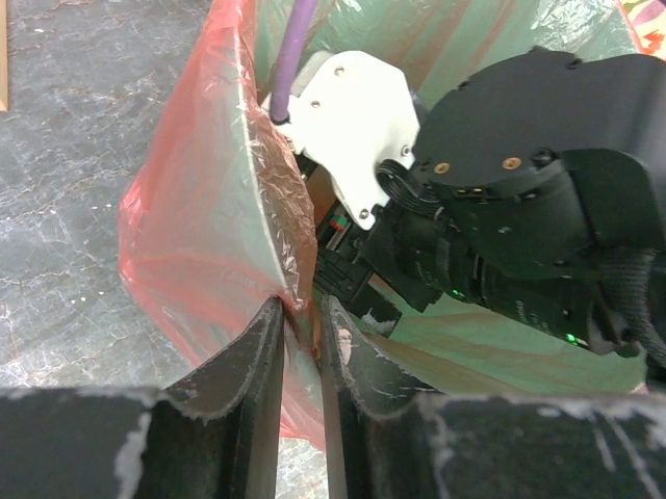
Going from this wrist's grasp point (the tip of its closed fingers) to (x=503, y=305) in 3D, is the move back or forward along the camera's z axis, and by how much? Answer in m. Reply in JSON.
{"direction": "forward", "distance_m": 0.045}

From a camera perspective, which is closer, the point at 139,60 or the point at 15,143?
the point at 15,143

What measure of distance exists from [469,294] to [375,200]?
0.212 feet

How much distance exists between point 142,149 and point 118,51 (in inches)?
3.48

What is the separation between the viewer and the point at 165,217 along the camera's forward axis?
191 millimetres

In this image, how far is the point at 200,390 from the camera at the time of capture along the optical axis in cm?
7.5

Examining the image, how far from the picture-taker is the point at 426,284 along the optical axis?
0.797 ft

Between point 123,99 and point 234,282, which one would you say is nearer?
point 234,282

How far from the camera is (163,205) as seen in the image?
191mm

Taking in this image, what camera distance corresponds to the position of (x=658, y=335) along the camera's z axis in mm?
144

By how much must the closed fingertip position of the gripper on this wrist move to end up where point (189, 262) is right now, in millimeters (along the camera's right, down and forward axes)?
(-49, -14, 35)

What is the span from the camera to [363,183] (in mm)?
222

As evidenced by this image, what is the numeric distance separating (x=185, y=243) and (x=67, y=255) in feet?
0.709

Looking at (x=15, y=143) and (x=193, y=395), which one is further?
(x=15, y=143)

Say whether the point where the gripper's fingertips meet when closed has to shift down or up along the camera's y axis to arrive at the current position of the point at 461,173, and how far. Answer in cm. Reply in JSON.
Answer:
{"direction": "up", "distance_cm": 4.1}

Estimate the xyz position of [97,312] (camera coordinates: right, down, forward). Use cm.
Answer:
(-18.6, 5.0, 34.2)

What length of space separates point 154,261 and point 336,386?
0.165m

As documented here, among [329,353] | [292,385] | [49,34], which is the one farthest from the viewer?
[49,34]

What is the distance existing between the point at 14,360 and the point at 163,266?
201mm

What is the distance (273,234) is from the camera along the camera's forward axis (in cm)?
13.9

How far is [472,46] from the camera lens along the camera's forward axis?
25.1cm

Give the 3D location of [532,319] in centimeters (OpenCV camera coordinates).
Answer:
(8.0, 2.8, 18.4)

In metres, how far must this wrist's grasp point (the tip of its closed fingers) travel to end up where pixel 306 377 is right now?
0.024

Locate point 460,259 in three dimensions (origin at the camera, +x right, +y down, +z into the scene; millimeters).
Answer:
(58, 5, 211)

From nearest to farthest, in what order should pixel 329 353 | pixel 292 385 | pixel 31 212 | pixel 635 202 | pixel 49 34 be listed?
pixel 329 353
pixel 635 202
pixel 292 385
pixel 31 212
pixel 49 34

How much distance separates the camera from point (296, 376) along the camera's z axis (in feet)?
0.500

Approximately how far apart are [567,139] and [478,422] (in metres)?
0.106
